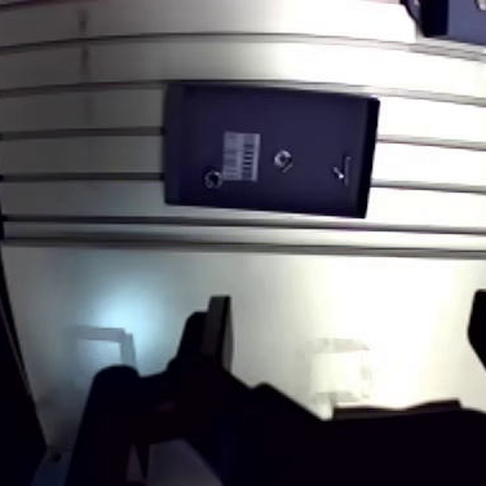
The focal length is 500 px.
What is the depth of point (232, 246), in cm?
54.7
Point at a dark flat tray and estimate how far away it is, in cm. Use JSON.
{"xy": [189, 128], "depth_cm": 50.0}
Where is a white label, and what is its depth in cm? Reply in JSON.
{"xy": [243, 155], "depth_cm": 50.9}
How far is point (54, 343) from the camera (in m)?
0.58
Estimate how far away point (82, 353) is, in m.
0.59
